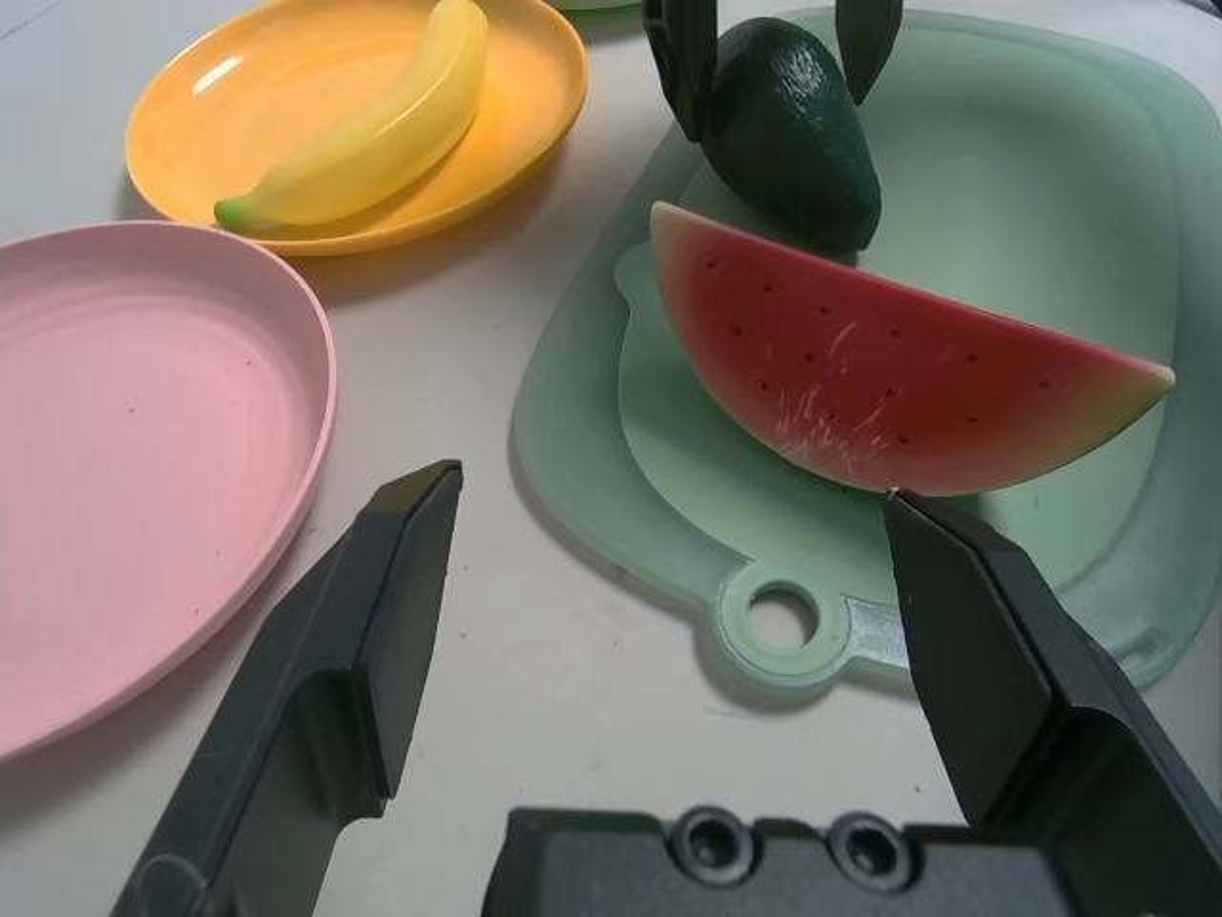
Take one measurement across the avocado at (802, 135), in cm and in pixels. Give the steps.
Real size ≈ 5.4 cm
Endpoints: (711, 164), (857, 118)
Size in the image = √((857 − 711)² + (164 − 118)²) = 153 px
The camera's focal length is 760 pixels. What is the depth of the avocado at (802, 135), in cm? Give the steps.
Distance = focal length × real size ÷ size in the image = 760 × 5.4 ÷ 153 = 26.8 cm
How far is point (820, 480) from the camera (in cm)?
23.0
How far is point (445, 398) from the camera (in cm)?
26.4
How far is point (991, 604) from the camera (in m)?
0.092
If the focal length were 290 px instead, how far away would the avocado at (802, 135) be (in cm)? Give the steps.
Distance = focal length × real size ÷ size in the image = 290 × 5.4 ÷ 153 = 10.2 cm
